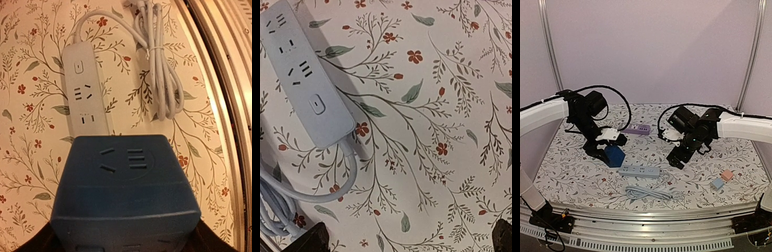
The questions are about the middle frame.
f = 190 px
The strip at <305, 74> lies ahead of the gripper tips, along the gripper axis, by 0.10 meters.
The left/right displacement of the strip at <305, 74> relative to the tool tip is 0.10 meters to the left.
